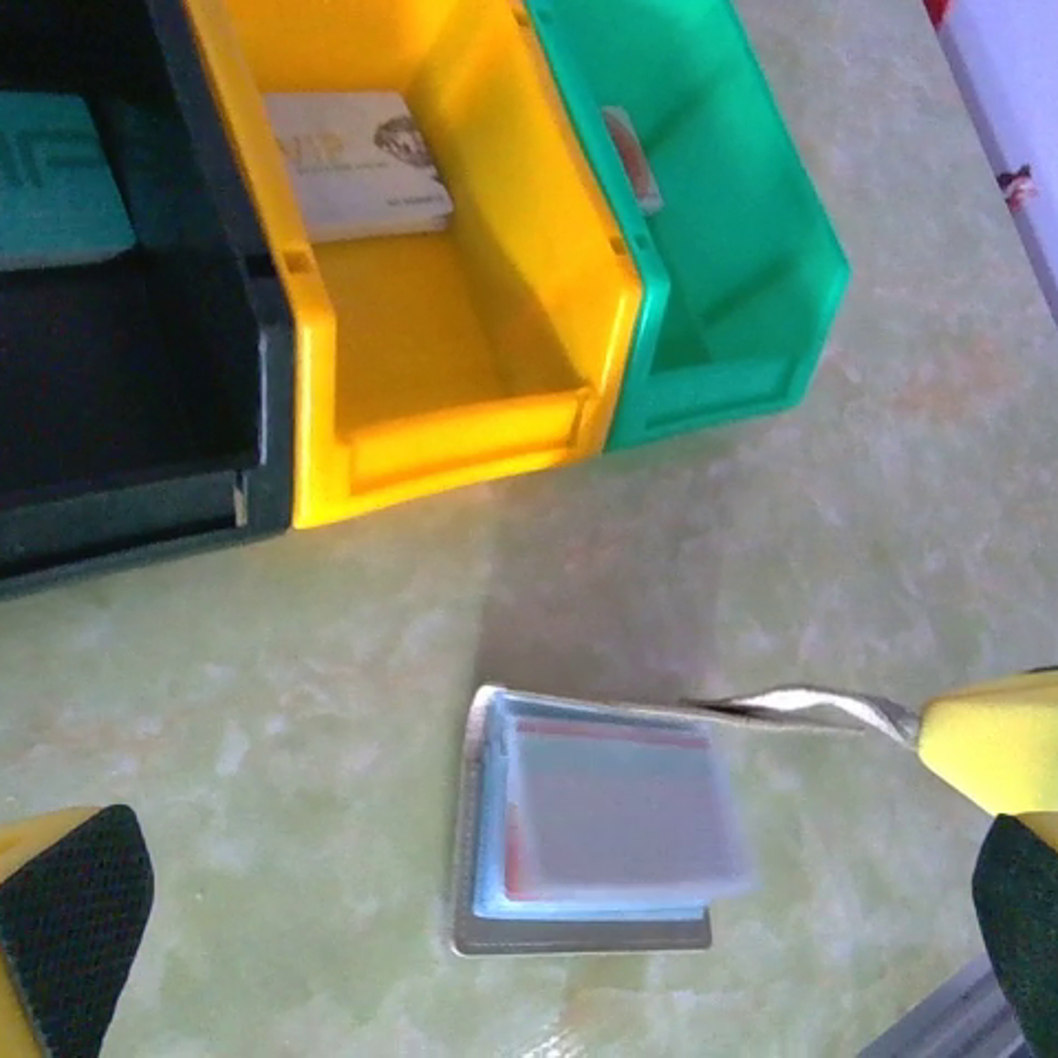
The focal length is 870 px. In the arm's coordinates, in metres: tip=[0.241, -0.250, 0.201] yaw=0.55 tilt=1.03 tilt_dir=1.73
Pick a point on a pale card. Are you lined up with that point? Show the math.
Pale card: pixel (360, 166)
Spot straight below the gripper: (208, 850)
Gap right in the image: about 0.009 m
Gap up in the image: about 0.238 m
Image right, in the arm's axes = (cos(yaw), sin(yaw)) = (cos(0.55), sin(0.55)) = (0.853, 0.523)
Image up, in the arm's axes = (-sin(yaw), cos(yaw)) = (-0.523, 0.853)
Move = gap right * image right + gap up * image up = 0.009 * (0.853, 0.523) + 0.238 * (-0.523, 0.853) = (-0.117, 0.208) m
Goal = tip + move = (0.241, -0.250) + (-0.117, 0.208) = (0.124, -0.042) m
Distance to move = sqrt((-0.117)^2 + 0.208^2) = 0.239 m
Lined up (within 0.02 m)? 0.239 >= 0.02, so no
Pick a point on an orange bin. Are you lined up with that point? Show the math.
Orange bin: pixel (444, 419)
Spot straight below the gripper: (208, 850)
Gap right in the image: about 0.039 m
Gap up in the image: about 0.127 m
Image right, in the arm's axes = (cos(yaw), sin(yaw)) = (cos(0.55), sin(0.55)) = (0.853, 0.523)
Image up, in the arm's axes = (-sin(yaw), cos(yaw)) = (-0.523, 0.853)
Move = gap right * image right + gap up * image up = 0.039 * (0.853, 0.523) + 0.127 * (-0.523, 0.853) = (-0.033, 0.129) m
Goal = tip + move = (0.241, -0.250) + (-0.033, 0.129) = (0.208, -0.121) m
Distance to move = sqrt((-0.033)^2 + 0.129^2) = 0.133 m
Lined up (within 0.02 m)? 0.133 >= 0.02, so no
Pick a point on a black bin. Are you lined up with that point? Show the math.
Black bin: pixel (47, 441)
Spot straight below the gripper: (208, 850)
Gap right in the image: about -0.065 m
Gap up in the image: about 0.108 m
Image right, in the arm's axes = (cos(yaw), sin(yaw)) = (cos(0.55), sin(0.55)) = (0.853, 0.523)
Image up, in the arm's axes = (-sin(yaw), cos(yaw)) = (-0.523, 0.853)
Move = gap right * image right + gap up * image up = -0.065 * (0.853, 0.523) + 0.108 * (-0.523, 0.853) = (-0.112, 0.058) m
Goal = tip + move = (0.241, -0.250) + (-0.112, 0.058) = (0.129, -0.192) m
Distance to move = sqrt((-0.112)^2 + 0.058^2) = 0.126 m
Lined up (within 0.02 m)? 0.126 >= 0.02, so no
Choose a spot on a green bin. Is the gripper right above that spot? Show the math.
Green bin: pixel (730, 289)
Spot straight below the gripper: (208, 850)
Gap right in the image: about 0.180 m
Gap up in the image: about 0.248 m
Image right, in the arm's axes = (cos(yaw), sin(yaw)) = (cos(0.55), sin(0.55)) = (0.853, 0.523)
Image up, in the arm's axes = (-sin(yaw), cos(yaw)) = (-0.523, 0.853)
Move = gap right * image right + gap up * image up = 0.180 * (0.853, 0.523) + 0.248 * (-0.523, 0.853) = (0.024, 0.306) m
Goal = tip + move = (0.241, -0.250) + (0.024, 0.306) = (0.265, 0.056) m
Distance to move = sqrt(0.024^2 + 0.306^2) = 0.307 m
Lined up (within 0.02 m)? 0.307 >= 0.02, so no
